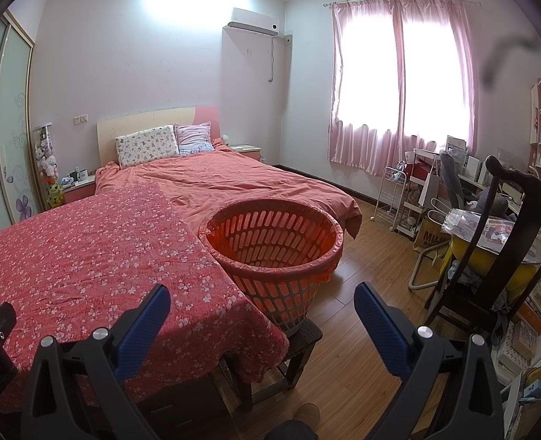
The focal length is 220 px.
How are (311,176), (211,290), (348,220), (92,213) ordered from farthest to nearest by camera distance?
(311,176)
(348,220)
(92,213)
(211,290)

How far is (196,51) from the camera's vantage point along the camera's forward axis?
204.7 centimetres

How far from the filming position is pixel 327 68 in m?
2.318

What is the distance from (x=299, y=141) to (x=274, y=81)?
1.001 meters

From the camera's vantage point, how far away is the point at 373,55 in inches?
69.21

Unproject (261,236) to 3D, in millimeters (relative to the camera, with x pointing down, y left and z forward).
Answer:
(43, 24, 574)

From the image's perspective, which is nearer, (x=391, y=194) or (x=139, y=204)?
(x=139, y=204)

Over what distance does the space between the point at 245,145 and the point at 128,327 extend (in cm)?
316.6

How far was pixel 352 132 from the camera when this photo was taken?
7.641 ft

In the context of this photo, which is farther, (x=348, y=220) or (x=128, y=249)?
(x=348, y=220)

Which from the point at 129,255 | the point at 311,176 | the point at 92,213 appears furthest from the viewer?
the point at 311,176

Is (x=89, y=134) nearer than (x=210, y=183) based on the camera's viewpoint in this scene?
No

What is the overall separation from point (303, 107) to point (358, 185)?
52.31 inches

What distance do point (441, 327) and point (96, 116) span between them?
11.291 feet

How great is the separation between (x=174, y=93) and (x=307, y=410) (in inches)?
117.17

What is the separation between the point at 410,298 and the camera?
114.2 cm

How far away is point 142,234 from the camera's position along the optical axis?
0.356 m

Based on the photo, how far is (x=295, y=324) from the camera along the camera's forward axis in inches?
17.37

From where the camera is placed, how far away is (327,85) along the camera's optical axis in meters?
2.414

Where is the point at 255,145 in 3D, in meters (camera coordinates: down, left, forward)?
(-1.092, 0.220, 3.133)

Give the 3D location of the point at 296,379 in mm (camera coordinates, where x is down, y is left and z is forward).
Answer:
(597, -103, 678)

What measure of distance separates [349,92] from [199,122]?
181.9 centimetres

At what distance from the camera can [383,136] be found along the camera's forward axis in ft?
6.555
